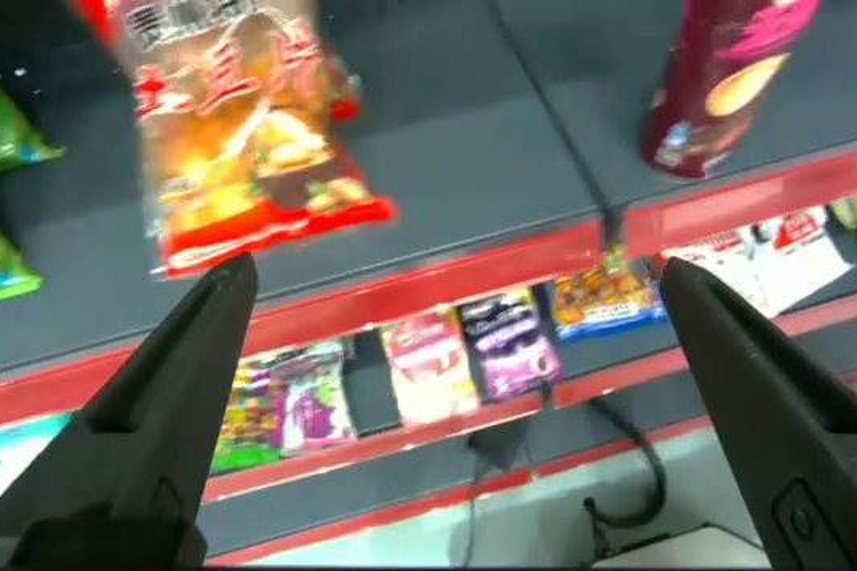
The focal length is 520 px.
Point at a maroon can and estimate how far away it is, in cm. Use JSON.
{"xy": [737, 32], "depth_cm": 29.4}
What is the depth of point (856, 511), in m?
0.069
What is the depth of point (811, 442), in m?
0.077
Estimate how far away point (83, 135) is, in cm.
49.2
